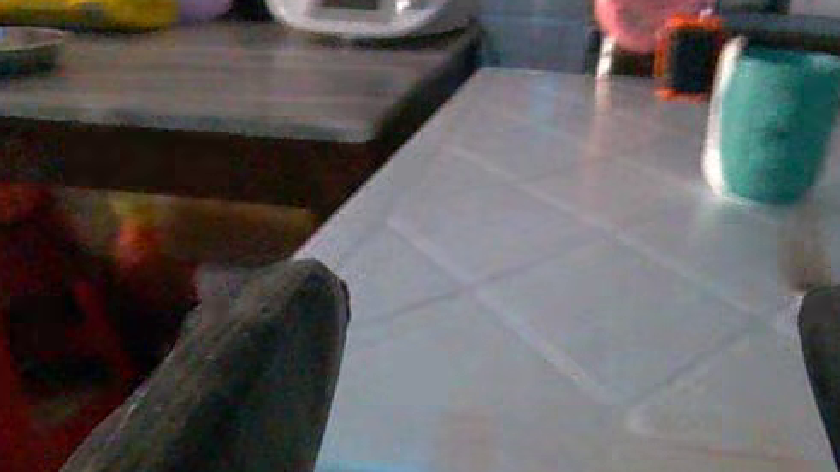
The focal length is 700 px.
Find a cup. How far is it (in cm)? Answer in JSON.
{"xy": [774, 96], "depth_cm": 42.3}
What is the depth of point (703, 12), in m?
0.802
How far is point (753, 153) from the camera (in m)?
0.444
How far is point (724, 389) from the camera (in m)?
0.270
